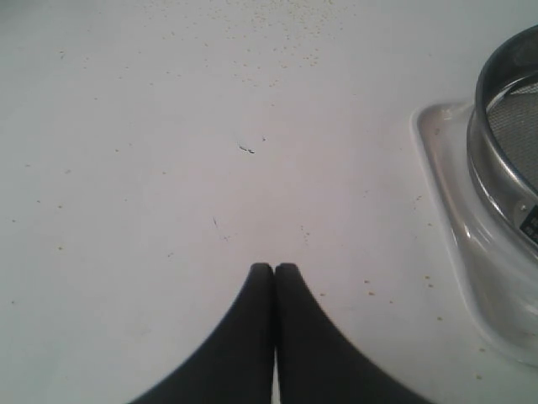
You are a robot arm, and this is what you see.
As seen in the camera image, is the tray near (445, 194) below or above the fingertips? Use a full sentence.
In the camera image, the tray near (445, 194) is above the fingertips.
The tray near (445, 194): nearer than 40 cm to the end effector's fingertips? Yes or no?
Yes.
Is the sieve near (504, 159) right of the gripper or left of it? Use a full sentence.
Aligning the TCP with the sieve near (504, 159) requires a shift to the right.
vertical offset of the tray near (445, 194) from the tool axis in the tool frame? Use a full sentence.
In the gripper's frame, the vertical correction needed to align with the tray near (445, 194) is 2.9 cm down.
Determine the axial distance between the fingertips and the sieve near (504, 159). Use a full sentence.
The approach depth from the fingertips to the sieve near (504, 159) is about 10.5 cm.
